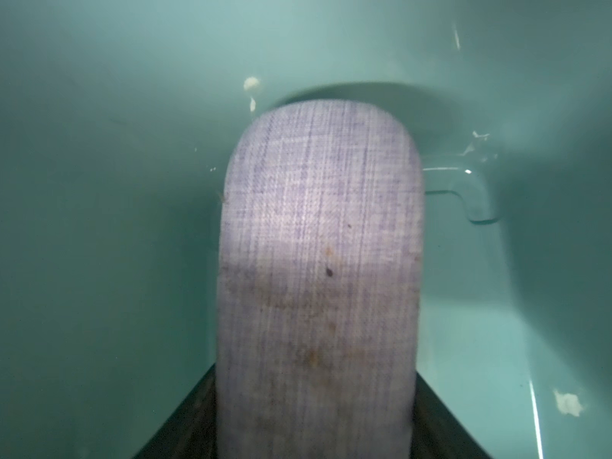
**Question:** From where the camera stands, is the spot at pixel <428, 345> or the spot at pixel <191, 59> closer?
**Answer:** spot at pixel <191, 59>

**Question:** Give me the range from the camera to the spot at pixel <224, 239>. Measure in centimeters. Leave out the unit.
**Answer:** 7.3

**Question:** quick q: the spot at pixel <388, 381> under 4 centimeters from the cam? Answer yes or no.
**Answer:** No

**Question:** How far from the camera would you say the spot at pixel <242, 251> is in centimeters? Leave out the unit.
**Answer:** 7.0

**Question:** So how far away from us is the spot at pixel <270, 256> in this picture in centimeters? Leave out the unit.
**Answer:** 6.8

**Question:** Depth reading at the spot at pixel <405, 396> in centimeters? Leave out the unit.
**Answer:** 6.9

